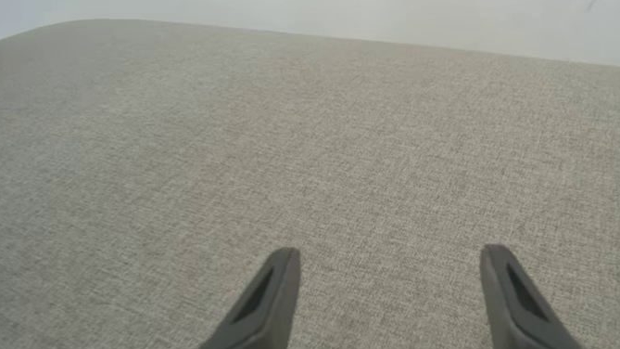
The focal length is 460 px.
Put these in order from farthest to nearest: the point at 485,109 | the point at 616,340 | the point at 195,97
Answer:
the point at 195,97
the point at 485,109
the point at 616,340

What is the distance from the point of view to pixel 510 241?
151mm

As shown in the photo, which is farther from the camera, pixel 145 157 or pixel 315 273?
pixel 145 157

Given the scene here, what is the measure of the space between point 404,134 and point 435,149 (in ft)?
0.067

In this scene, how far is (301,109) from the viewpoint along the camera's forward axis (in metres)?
0.258

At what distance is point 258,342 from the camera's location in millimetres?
83

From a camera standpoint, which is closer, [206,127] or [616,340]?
[616,340]

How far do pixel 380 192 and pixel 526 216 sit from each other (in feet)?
0.195

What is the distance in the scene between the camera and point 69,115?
296 millimetres

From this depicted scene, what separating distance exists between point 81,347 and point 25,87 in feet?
0.804

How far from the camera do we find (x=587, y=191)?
0.165 meters

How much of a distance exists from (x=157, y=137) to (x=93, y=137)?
36 mm

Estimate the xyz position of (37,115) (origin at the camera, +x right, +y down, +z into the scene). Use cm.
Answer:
(-15.4, -3.2, 30.6)

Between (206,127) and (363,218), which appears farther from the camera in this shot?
(206,127)

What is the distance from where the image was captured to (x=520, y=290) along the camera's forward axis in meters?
0.086

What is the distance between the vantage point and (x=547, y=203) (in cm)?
16.3

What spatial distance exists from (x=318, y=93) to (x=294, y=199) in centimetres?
9.7

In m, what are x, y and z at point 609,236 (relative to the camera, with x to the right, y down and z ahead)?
(0.105, 0.020, 0.144)

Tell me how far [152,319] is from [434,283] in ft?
0.311

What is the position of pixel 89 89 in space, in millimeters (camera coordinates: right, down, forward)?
(-132, -50, 324)

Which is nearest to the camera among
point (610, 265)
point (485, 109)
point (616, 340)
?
point (616, 340)

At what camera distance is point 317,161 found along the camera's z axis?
0.214m

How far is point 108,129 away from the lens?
10.82 inches
